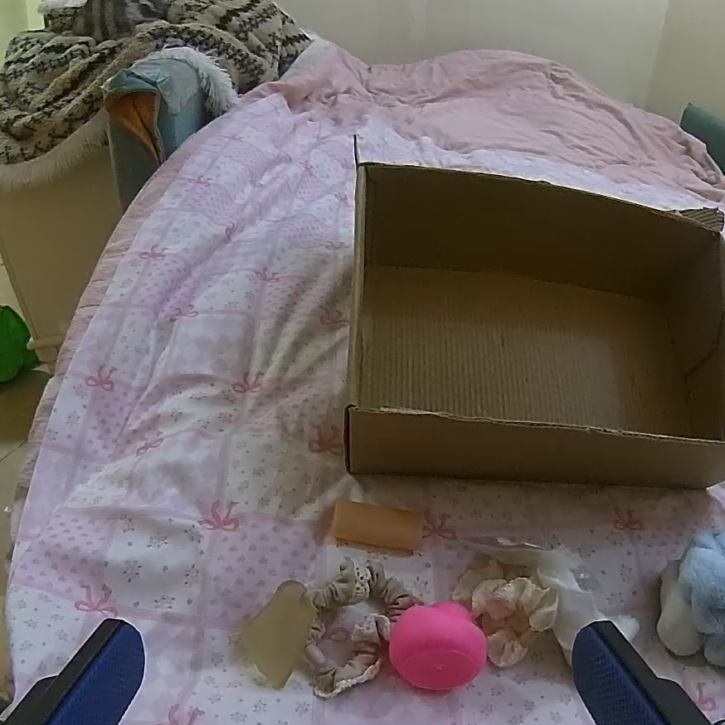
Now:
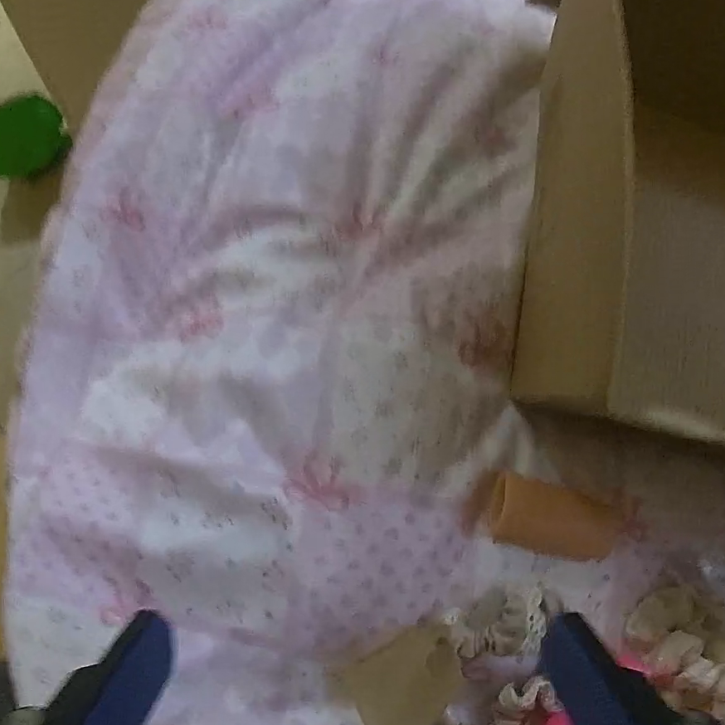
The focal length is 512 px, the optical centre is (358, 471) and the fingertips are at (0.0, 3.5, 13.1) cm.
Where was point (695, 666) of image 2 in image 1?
[500, 590]
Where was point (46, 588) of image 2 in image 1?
[39, 585]
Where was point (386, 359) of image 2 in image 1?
[259, 447]
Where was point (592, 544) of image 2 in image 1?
[408, 538]
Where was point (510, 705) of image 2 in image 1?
[358, 637]
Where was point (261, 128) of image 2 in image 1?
[186, 328]
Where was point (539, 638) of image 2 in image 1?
[367, 584]
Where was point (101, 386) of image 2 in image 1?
[81, 488]
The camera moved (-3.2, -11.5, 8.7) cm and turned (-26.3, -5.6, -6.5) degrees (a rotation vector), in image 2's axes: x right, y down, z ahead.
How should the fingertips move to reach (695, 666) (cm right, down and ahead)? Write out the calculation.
Same point in image 1: (500, 590)
Lens distortion: too large to triangulate
Depth by eye ≈ 14.9 cm
Right of the camera ≈ 12.5 cm
Down from the camera ≈ 7.2 cm
Offset = (right, down, depth) - fingertips = (12.5, 7.2, 14.9) - (0.0, 3.5, 13.1) = (12.5, 3.7, 1.8) cm
Between the fingers? no
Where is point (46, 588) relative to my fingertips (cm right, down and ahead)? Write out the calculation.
Same point in image 1: (39, 585)
Lens distortion: large, but it mostly cancels out here
Corrected for the turn = (39, 585) rotated by (26.3, 5.6, 6.5) degrees = (102, 313)
Disparity in y = 313 - 588 = -275 px
Pixels from centre = 313 - 471 = -158 px
Depth = (focal length × move down - pixels from centre × move ahead) / disparity = (512 × (-11.5) - (-158) × 8.7) / (-275) = (-5888 - (-1374.6)) / (-275) = -4513.4 / (-275) = 16.4 cm
Right of the camera ≈ -11.8 cm
Down from the camera ≈ 4.4 cm
Offset = (right, down, depth) - fingertips = (-11.8, 4.4, 16.4) - (0.0, 3.5, 13.1) = (-11.8, 0.9, 3.3) cm
Between the fingers? no
